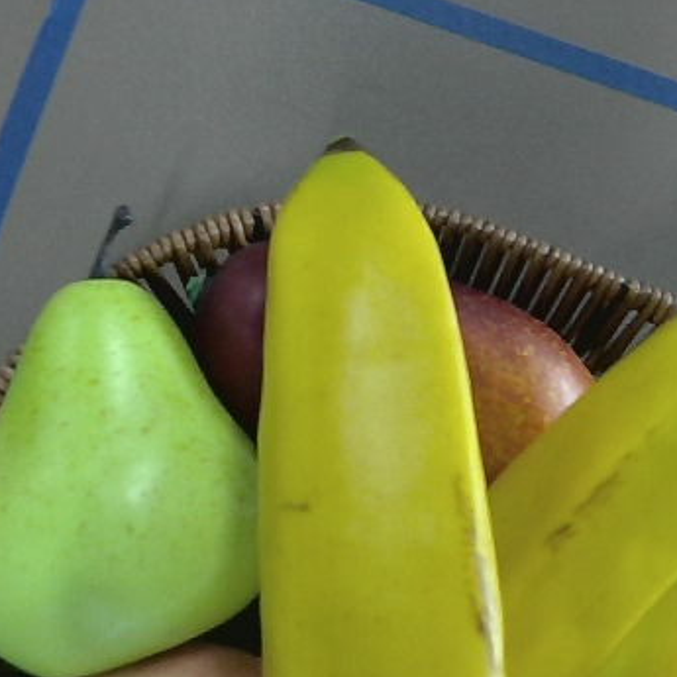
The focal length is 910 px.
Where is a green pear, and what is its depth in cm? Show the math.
Pixel: (104, 475)
Opposite edges: (10, 385), (177, 644)
Size in pixels = √((177 − 10)² + (644 − 385)²) = 308 px
Physical size ≈ 6.7 cm
Depth = focal length × physical size / size in pixels = 910 × 6.7 / 308 = 19.8 cm
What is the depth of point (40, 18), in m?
0.306
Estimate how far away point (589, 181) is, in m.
0.316
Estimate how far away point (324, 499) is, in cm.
14.0
